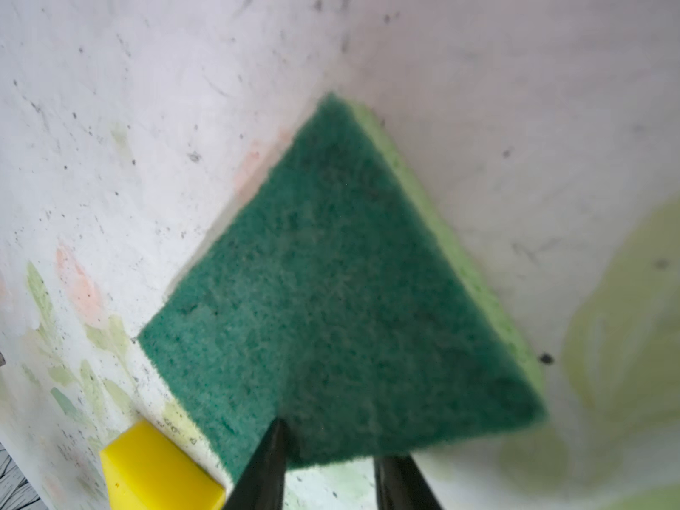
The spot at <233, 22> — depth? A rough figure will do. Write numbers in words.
Three inches

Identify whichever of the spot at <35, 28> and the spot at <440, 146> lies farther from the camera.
The spot at <35, 28>

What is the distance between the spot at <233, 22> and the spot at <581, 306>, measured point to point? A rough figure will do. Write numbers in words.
Four inches

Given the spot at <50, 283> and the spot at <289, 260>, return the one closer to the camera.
The spot at <289, 260>

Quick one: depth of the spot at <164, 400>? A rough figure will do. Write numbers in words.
Six inches

